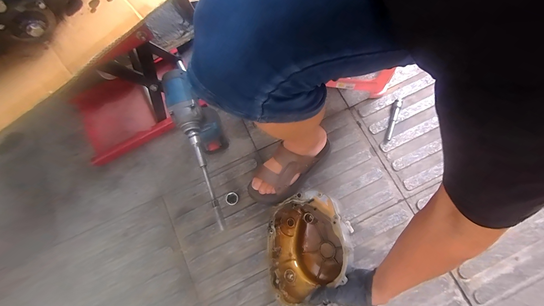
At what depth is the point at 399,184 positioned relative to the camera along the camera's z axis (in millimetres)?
640

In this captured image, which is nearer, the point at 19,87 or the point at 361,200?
the point at 19,87

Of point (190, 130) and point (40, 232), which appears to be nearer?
point (190, 130)

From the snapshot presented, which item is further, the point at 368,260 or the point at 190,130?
the point at 368,260

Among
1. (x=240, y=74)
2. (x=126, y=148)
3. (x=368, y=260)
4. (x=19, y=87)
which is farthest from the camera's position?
(x=126, y=148)

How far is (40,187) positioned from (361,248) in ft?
2.92

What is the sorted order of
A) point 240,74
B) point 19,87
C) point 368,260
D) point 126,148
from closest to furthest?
point 240,74, point 19,87, point 368,260, point 126,148

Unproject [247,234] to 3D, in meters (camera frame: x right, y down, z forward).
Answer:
(-0.065, 0.218, 0.626)

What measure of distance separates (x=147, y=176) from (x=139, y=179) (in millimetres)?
23

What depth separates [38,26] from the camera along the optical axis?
1.133 feet

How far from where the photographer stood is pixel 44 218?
0.64 metres

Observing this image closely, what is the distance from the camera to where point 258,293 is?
59.1 centimetres

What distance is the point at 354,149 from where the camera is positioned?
67.0 centimetres

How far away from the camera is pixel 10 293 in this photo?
608 mm

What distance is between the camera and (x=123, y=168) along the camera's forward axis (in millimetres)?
675

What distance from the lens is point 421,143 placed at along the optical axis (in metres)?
0.66

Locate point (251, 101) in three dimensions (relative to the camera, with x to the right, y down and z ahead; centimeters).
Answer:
(-2.0, -5.2, 23.4)

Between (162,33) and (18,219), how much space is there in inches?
26.03

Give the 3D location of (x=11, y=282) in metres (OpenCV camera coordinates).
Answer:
(-0.681, 0.338, 0.615)

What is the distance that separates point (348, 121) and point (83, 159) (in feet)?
2.54

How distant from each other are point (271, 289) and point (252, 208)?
0.20 meters

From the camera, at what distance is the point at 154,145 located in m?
0.68

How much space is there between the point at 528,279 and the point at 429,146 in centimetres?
38.8
